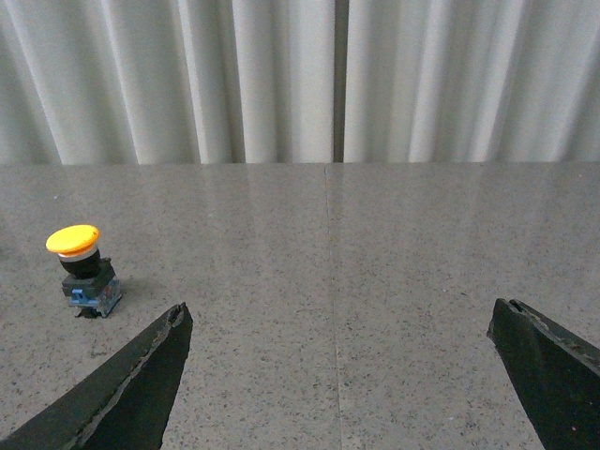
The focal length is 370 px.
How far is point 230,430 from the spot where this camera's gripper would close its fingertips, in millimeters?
179

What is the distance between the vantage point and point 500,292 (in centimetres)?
35.1

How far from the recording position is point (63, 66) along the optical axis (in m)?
0.604

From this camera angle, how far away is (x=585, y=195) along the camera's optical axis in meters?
0.535

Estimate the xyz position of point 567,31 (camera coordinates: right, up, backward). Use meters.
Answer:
(0.419, 0.310, -0.580)

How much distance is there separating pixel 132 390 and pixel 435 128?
66.8 centimetres

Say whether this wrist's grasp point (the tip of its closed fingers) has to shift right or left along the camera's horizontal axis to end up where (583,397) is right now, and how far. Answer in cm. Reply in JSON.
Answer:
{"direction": "right", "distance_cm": 4.7}

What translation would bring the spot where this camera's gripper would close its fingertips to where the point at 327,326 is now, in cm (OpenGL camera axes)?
(1.5, -5.9, -21.3)

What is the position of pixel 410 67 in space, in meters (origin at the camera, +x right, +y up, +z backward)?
(0.181, 0.266, -0.611)

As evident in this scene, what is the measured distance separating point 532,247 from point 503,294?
0.354ft

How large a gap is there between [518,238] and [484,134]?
0.282m

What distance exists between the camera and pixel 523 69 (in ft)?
2.015

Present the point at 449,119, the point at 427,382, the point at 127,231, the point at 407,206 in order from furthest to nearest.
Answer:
1. the point at 449,119
2. the point at 407,206
3. the point at 127,231
4. the point at 427,382

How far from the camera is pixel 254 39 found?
1.927 feet

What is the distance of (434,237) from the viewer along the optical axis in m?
0.438

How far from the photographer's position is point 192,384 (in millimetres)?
265

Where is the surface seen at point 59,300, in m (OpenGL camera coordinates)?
(-0.227, -0.067, -0.348)

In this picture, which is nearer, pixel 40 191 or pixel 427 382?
pixel 427 382

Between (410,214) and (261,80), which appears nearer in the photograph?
(410,214)

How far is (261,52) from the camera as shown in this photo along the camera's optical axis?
601 mm

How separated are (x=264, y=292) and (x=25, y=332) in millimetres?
205

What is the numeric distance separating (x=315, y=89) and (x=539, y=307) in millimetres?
458

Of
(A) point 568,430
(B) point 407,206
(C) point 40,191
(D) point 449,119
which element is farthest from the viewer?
(D) point 449,119

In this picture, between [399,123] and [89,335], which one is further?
[399,123]

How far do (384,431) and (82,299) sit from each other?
0.851 ft

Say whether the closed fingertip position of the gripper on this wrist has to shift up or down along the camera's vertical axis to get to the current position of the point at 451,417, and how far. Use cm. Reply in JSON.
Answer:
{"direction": "down", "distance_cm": 10.0}

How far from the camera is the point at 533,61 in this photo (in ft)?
1.992
